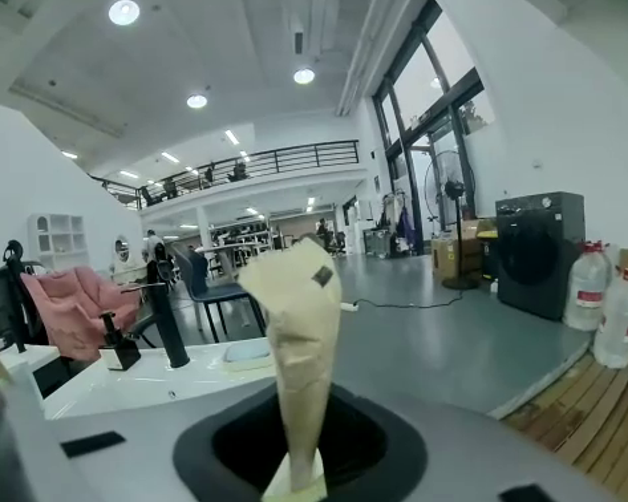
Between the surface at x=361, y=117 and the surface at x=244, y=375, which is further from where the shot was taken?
the surface at x=361, y=117
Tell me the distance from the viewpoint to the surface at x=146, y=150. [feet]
18.1 feet
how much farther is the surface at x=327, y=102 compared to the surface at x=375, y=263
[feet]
5.2 feet
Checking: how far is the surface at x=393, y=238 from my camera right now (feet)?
14.0 feet
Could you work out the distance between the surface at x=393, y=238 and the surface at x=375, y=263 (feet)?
2.8 feet
